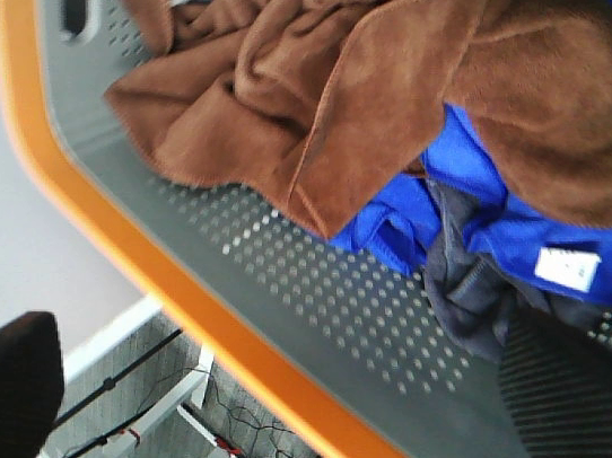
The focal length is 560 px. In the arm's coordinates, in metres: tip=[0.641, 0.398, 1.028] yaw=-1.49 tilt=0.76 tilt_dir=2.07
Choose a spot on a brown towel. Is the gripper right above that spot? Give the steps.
Brown towel: pixel (375, 80)
Going straight down, the gripper lands at: (574, 76)
Offset right in the picture ≈ -0.089 m
Offset up in the picture ≈ -0.026 m
Picture right, in the arm's axes = (cos(yaw), sin(yaw)) = (cos(-1.49), sin(-1.49)) = (0.081, -0.997)
Picture up, in the arm's axes = (-sin(yaw), cos(yaw)) = (0.997, 0.081)
Move = offset right × picture right + offset up × picture up = -0.089 × (0.081, -0.997) + (-0.026) × (0.997, 0.081) = (-0.033, 0.087) m
Goal = tip + move = (0.641, 0.398) + (-0.033, 0.087) = (0.608, 0.485) m
Distance to move = √((-0.033)² + 0.087²) = 0.093 m
Lined up (within 0.02 m)? 0.093 ≥ 0.02, so no
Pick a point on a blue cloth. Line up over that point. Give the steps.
Blue cloth: pixel (464, 183)
Going straight down, the gripper lands at: (574, 76)
Offset right in the picture ≈ -0.039 m
Offset up in the picture ≈ -0.086 m
Picture right, in the arm's axes = (cos(yaw), sin(yaw)) = (cos(-1.49), sin(-1.49)) = (0.081, -0.997)
Picture up, in the arm's axes = (-sin(yaw), cos(yaw)) = (0.997, 0.081)
Move = offset right × picture right + offset up × picture up = -0.039 × (0.081, -0.997) + (-0.086) × (0.997, 0.081) = (-0.089, 0.032) m
Goal = tip + move = (0.641, 0.398) + (-0.089, 0.032) = (0.552, 0.430) m
Distance to move = √((-0.089)² + 0.032²) = 0.095 m
Lined up to begin with (within 0.02 m)? 0.095 ≥ 0.02, so no
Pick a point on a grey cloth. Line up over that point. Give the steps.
Grey cloth: pixel (464, 285)
Going straight down, the gripper lands at: (574, 76)
Offset right in the picture ≈ -0.020 m
Offset up in the picture ≈ -0.150 m
Picture right, in the arm's axes = (cos(yaw), sin(yaw)) = (cos(-1.49), sin(-1.49)) = (0.081, -0.997)
Picture up, in the arm's axes = (-sin(yaw), cos(yaw)) = (0.997, 0.081)
Move = offset right × picture right + offset up × picture up = -0.020 × (0.081, -0.997) + (-0.150) × (0.997, 0.081) = (-0.151, 0.008) m
Goal = tip + move = (0.641, 0.398) + (-0.151, 0.008) = (0.490, 0.406) m
Distance to move = √((-0.151)² + 0.008²) = 0.151 m
Lined up to begin with (within 0.02 m)? 0.151 ≥ 0.02, so no
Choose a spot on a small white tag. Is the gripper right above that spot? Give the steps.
Small white tag: pixel (567, 267)
Going straight down, the gripper lands at: (574, 76)
Offset right in the picture ≈ 0.028 m
Offset up in the picture ≈ -0.102 m
Picture right, in the arm's axes = (cos(yaw), sin(yaw)) = (cos(-1.49), sin(-1.49)) = (0.081, -0.997)
Picture up, in the arm's axes = (-sin(yaw), cos(yaw)) = (0.997, 0.081)
Move = offset right × picture right + offset up × picture up = 0.028 × (0.081, -0.997) + (-0.102) × (0.997, 0.081) = (-0.099, -0.036) m
Goal = tip + move = (0.641, 0.398) + (-0.099, -0.036) = (0.542, 0.362) m
Distance to move = √((-0.099)² + (-0.036)²) = 0.105 m
Lined up (within 0.02 m)? 0.105 ≥ 0.02, so no
